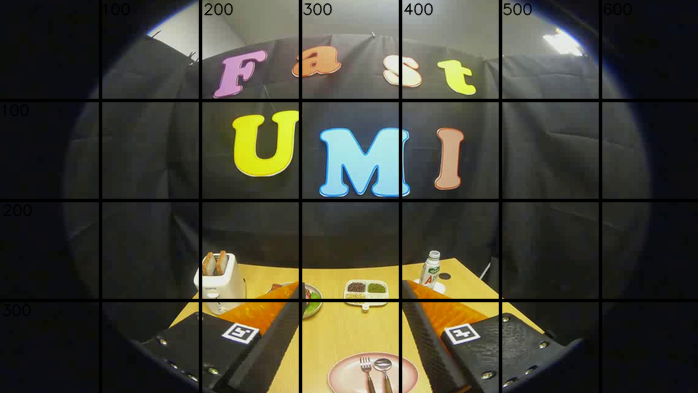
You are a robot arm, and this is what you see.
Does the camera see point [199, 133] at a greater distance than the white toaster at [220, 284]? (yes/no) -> Yes
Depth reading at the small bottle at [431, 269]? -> The camera depth at the small bottle at [431, 269] is 0.601 meters.
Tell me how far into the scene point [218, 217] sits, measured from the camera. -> The camera depth at point [218, 217] is 0.750 meters.
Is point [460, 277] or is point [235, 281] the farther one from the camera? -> Measured from the camera, the farther of point [460, 277] and point [235, 281] is point [460, 277].
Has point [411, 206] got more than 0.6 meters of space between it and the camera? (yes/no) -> Yes
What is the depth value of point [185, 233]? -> Point [185, 233] sits 0.736 meters from the camera.
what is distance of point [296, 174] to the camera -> From the viewpoint of this photo, point [296, 174] is 0.757 meters away.
